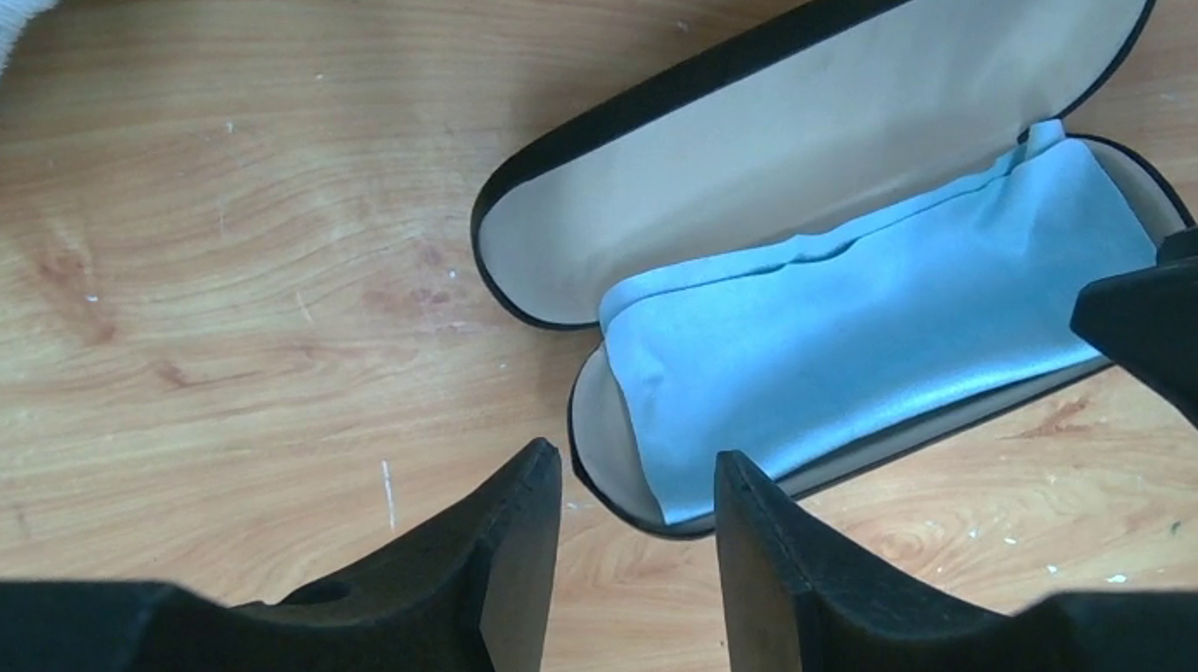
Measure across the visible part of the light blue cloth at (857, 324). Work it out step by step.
Physical span ≈ 13.4 cm
Opposite edges: (630, 410), (1138, 219)
Span in pixels = sqrt((1138 - 630)^2 + (410 - 219)^2) = 543 px
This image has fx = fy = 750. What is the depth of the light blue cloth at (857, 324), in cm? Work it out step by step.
Depth = focal length * physical span / span in pixels = 750 * 13.4 / 543 = 18.5 cm
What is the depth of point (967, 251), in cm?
19.0
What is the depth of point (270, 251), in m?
0.192
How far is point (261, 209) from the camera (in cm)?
18.8
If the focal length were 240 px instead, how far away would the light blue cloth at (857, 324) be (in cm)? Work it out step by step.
Depth = focal length * physical span / span in pixels = 240 * 13.4 / 543 = 5.9 cm
